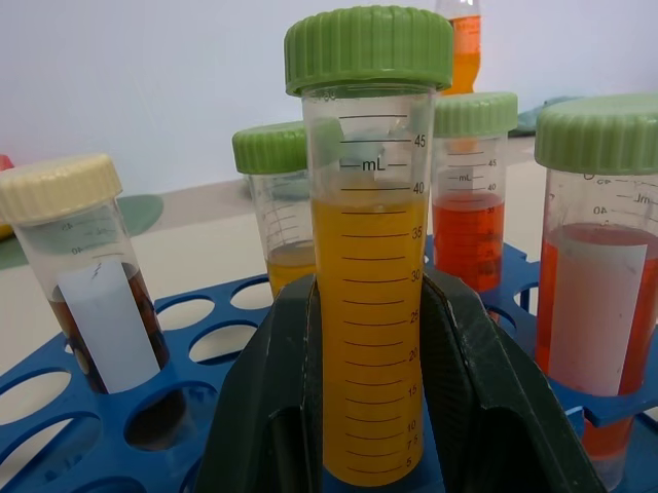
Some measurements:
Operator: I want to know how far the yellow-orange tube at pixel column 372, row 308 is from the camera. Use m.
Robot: It's 0.084 meters away.
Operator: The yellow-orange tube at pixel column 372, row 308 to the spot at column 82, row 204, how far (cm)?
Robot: They're about 9.0 centimeters apart.
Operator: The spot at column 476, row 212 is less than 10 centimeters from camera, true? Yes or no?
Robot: No
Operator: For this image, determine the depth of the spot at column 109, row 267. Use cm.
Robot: Around 12.7 centimeters.
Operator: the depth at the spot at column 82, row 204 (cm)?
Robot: Somewhere near 11.6 centimeters.
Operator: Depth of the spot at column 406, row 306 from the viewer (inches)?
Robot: The spot at column 406, row 306 sits about 3.4 inches away.
